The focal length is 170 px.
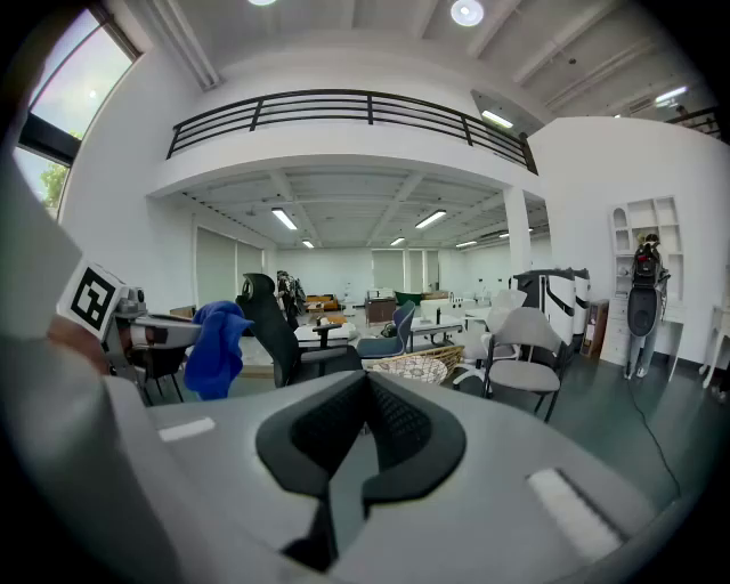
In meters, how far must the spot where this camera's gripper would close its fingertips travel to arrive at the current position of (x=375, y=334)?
4.005

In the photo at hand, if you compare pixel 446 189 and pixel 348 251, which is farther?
pixel 348 251

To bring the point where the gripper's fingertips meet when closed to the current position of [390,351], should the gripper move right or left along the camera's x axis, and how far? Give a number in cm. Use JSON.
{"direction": "right", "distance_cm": 20.0}

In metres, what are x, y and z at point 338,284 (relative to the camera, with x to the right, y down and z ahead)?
(-0.939, -0.160, 5.485)

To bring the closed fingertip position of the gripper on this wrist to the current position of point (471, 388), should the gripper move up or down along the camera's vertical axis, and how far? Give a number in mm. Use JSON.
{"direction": "down", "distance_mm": 854}

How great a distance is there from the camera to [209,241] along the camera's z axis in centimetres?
310.5

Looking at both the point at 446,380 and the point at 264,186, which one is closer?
the point at 446,380

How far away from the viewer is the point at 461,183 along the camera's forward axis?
2454mm

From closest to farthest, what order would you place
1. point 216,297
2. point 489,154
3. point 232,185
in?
point 489,154 < point 232,185 < point 216,297

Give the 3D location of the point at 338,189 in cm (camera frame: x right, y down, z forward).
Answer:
(-51.1, -174.6, 275.2)

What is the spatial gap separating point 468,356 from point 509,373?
0.423m

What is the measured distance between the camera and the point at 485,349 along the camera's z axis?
3.748 ft

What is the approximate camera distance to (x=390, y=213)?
3.616 m

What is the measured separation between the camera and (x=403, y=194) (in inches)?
106.69

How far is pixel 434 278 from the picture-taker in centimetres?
560.7

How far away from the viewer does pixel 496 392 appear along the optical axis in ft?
3.836

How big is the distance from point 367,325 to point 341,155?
159.06 inches

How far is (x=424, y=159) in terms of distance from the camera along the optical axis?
1659 mm

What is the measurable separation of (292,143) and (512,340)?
2744mm

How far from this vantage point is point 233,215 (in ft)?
10.585

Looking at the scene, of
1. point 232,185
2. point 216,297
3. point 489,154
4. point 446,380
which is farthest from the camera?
point 216,297

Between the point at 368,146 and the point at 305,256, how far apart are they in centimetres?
428.1

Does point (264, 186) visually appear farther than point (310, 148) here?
Yes

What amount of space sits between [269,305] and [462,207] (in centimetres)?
409.5

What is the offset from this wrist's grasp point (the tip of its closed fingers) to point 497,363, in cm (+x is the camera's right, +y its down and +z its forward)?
(90.0, 45.2, 85.6)

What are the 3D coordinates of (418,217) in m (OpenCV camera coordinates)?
(1.326, -1.896, 4.229)

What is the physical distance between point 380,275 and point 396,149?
404.8 cm
